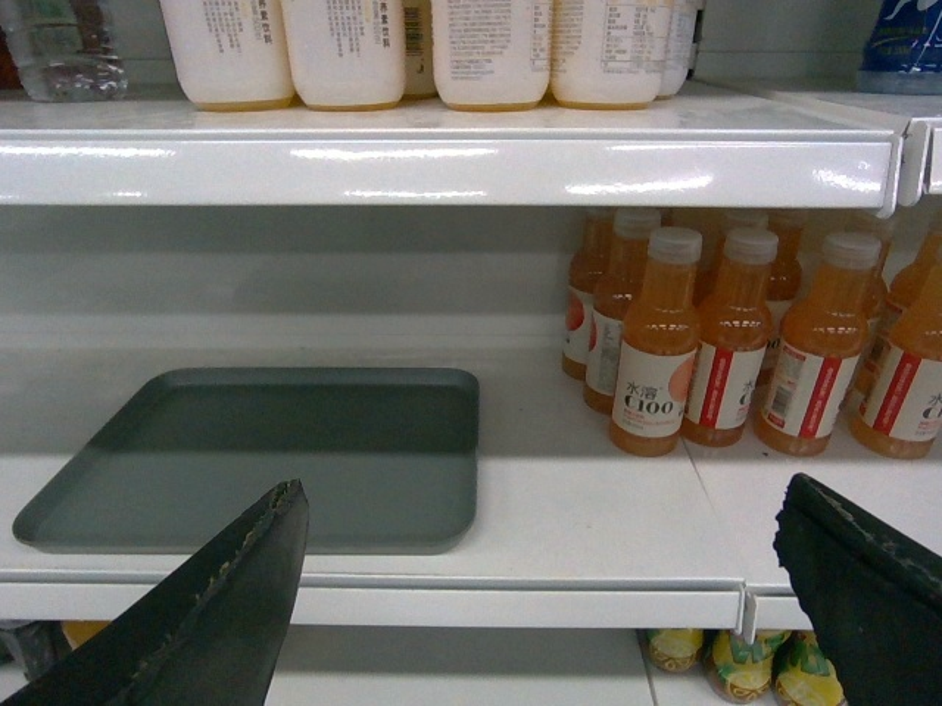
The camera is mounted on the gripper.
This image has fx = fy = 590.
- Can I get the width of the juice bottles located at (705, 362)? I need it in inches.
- Roughly 2.2 inches.
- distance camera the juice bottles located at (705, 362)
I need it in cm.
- 49.7 centimetres, roughly.
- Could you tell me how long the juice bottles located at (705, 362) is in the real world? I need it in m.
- Probably 0.196 metres.
